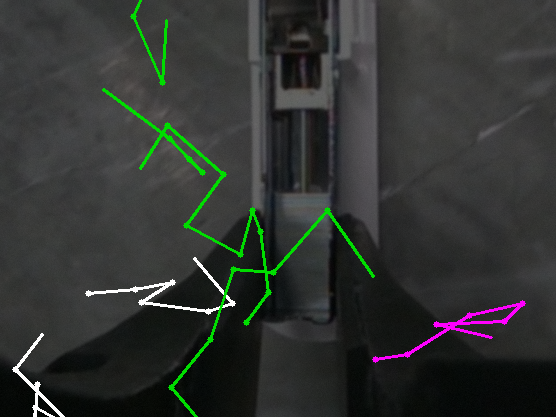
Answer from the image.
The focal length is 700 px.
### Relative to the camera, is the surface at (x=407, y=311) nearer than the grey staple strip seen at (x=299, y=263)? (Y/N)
Y.

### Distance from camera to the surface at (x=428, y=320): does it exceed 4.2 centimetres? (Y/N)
Y.

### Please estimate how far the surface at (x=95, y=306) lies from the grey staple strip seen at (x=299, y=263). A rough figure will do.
It comes to 7 centimetres.

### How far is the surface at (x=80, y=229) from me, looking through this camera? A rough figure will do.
19 centimetres from the camera.

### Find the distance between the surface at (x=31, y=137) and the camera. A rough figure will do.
19 centimetres.

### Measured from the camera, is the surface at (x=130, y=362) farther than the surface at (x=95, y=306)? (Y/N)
N.

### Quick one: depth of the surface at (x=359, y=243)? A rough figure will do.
13 centimetres, roughly.

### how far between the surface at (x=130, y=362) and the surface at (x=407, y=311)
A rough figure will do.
I get 4 centimetres.

